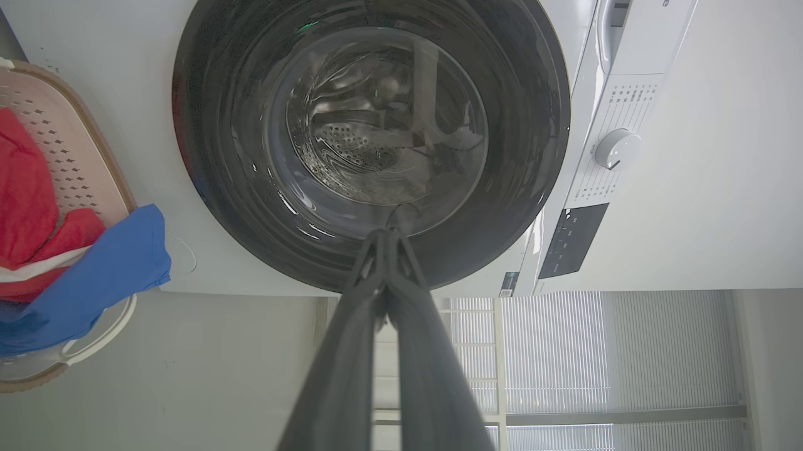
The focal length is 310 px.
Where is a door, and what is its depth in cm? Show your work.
Location: (219, 143)
Edge pixels: (179, 146), (564, 146)
Size in pixels = 564 − 179 = 385 px
Real size ≈ 47.8 cm
Distance from the camera = focal length × real size / size in pixels = 310 × 47.8 / 385 = 38.5 cm
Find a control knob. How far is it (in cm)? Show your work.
Location: (616, 149)
Edge pixels: (606, 168), (628, 130)
Size in pixels = √((628 − 606)² + (168 − 130)²) = 44 px
Real size ≈ 5.6 cm
Distance from the camera = focal length × real size / size in pixels = 310 × 5.6 / 44 = 39.5 cm
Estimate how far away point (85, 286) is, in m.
0.330
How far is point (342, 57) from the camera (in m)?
0.386
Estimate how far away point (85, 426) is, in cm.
46.6
